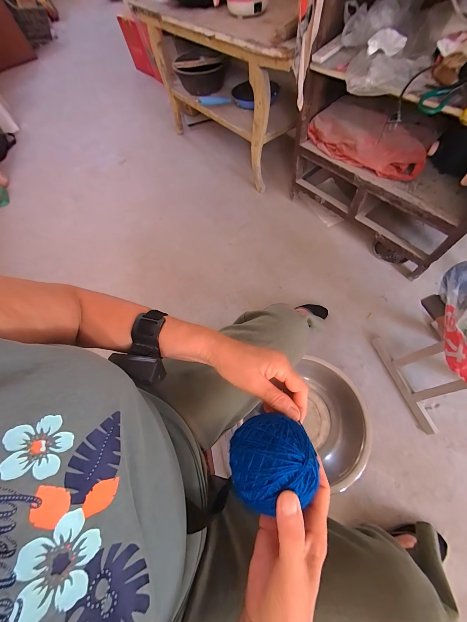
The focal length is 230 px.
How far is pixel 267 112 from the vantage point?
883 millimetres

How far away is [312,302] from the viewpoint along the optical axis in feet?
2.830

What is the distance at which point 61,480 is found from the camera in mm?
154

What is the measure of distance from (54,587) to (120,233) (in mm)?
1361

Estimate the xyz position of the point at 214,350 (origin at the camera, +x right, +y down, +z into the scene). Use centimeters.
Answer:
(-2.2, 4.8, 27.2)

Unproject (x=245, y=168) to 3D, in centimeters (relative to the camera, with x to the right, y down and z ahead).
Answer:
(6.2, -75.2, 120.0)

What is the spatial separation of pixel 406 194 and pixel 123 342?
919 mm

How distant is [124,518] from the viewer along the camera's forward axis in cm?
17.1

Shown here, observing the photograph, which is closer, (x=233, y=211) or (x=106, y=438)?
(x=106, y=438)

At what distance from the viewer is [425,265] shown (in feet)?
2.660

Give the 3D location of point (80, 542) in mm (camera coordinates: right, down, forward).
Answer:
(-99, 151, 149)

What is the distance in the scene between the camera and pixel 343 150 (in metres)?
0.791

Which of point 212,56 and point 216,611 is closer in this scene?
point 216,611

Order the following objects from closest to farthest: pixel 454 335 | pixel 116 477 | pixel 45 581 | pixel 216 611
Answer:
1. pixel 45 581
2. pixel 116 477
3. pixel 216 611
4. pixel 454 335

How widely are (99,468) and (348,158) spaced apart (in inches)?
40.78

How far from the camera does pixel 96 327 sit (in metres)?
0.285

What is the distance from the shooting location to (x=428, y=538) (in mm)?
345

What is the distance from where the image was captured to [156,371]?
0.908 feet

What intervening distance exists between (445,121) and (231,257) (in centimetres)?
81.0

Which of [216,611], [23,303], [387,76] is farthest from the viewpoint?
[387,76]

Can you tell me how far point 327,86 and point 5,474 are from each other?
1.176 metres

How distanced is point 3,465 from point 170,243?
3.512ft
